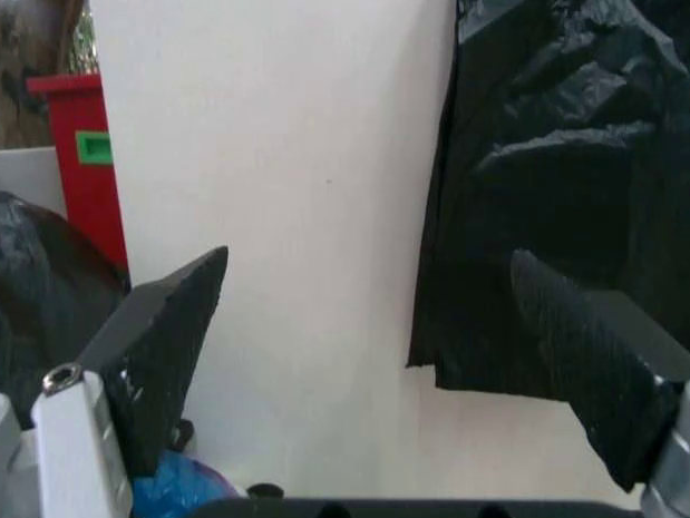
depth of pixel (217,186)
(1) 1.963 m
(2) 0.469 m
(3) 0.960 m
(2) 0.469 m
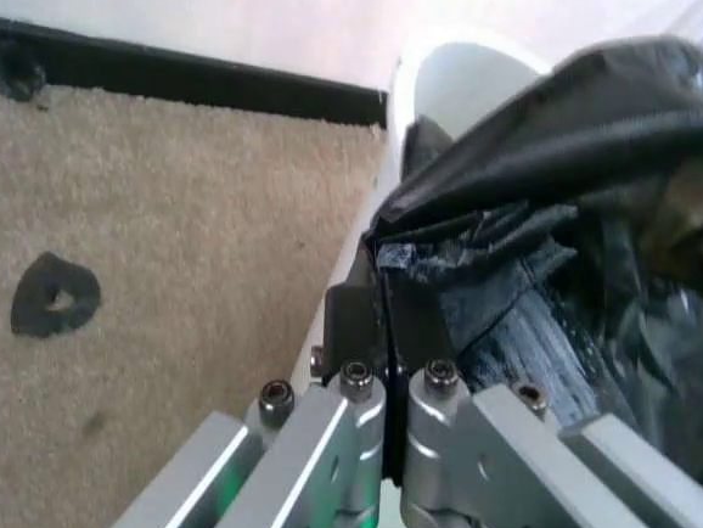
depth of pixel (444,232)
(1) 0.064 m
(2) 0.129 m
(2) 0.129 m
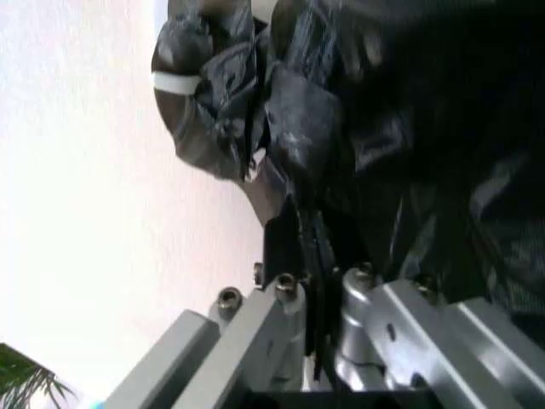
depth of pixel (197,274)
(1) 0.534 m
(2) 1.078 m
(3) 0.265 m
(3) 0.265 m
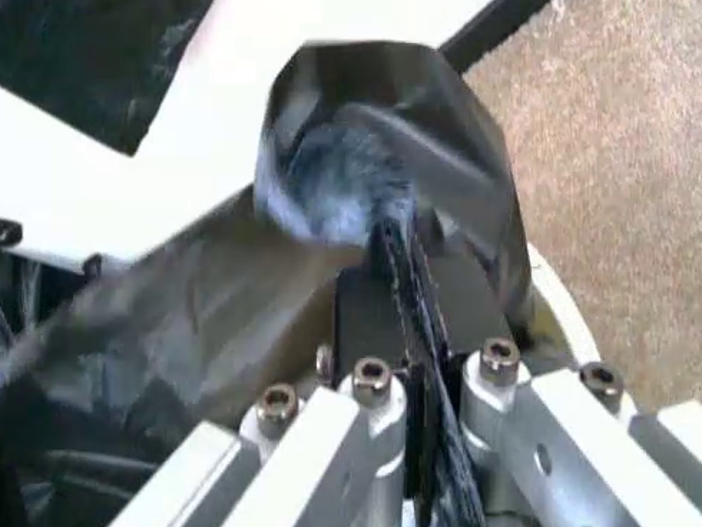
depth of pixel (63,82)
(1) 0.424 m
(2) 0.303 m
(1) 0.424 m
